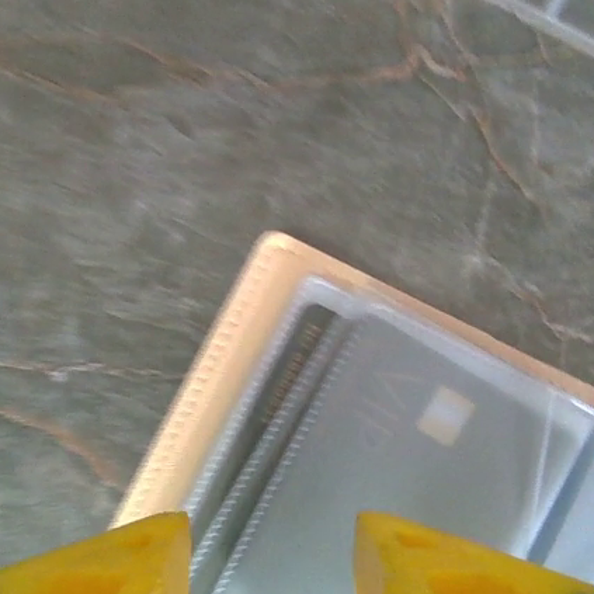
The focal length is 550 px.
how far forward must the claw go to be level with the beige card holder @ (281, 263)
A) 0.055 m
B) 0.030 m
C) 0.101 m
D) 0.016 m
A

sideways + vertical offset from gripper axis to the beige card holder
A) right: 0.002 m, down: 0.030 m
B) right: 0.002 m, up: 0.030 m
B

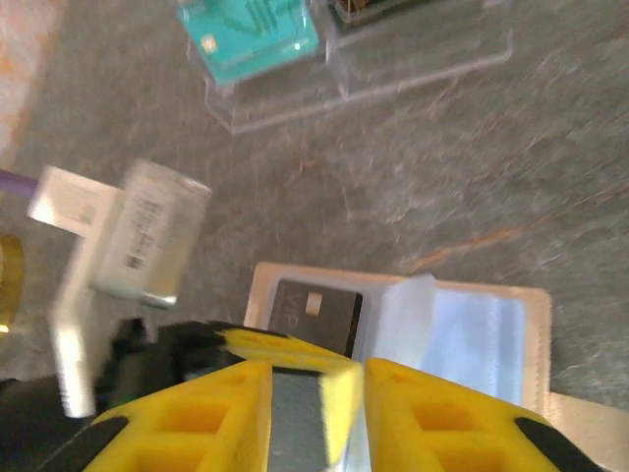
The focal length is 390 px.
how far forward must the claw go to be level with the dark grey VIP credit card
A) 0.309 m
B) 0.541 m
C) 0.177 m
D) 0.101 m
D

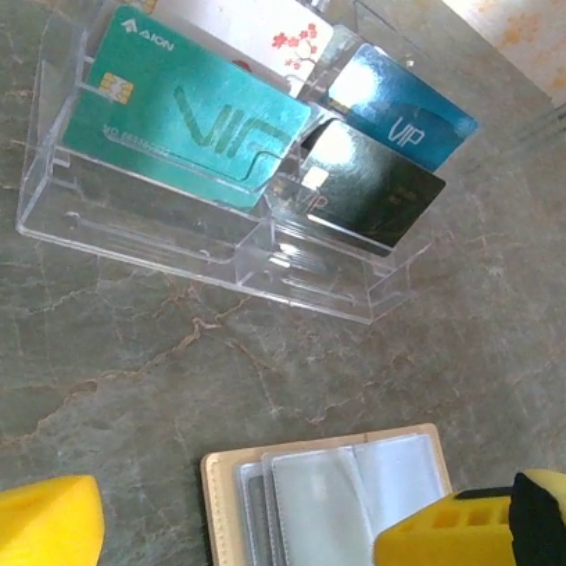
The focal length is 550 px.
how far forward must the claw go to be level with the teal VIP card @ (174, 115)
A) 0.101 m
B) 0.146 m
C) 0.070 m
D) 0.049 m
B

